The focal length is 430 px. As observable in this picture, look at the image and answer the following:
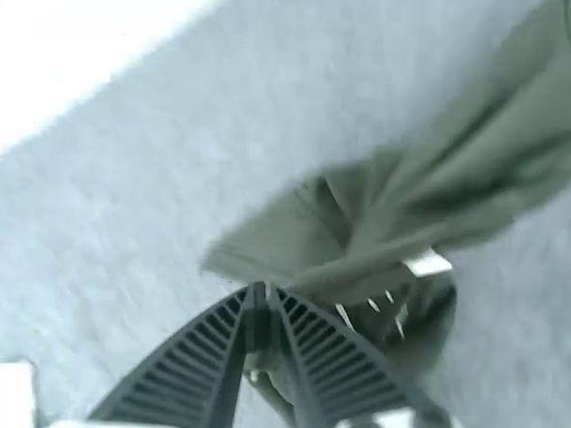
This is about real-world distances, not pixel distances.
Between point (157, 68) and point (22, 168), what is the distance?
16.2 cm

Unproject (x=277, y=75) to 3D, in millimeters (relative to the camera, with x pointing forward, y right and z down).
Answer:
(397, -7, -126)

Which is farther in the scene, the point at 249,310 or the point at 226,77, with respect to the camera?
the point at 226,77

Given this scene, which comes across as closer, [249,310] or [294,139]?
[249,310]

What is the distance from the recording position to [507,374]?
0.292 m

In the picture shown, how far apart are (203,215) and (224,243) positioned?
0.032 metres

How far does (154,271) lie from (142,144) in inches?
4.78

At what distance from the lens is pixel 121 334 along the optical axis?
0.354 meters

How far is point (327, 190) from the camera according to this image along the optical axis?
350mm

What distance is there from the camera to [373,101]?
372 mm

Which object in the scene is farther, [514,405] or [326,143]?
[326,143]

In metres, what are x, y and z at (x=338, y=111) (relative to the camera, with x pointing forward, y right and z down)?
(0.376, 0.046, -0.089)

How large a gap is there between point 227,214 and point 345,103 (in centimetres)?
14.0

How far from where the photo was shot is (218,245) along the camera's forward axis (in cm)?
36.1

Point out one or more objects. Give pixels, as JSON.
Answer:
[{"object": "cloth", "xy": [418, 210]}]

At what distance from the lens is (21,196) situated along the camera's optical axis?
0.415 meters

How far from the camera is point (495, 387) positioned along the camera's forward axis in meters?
0.291

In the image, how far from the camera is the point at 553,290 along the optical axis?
0.302 m
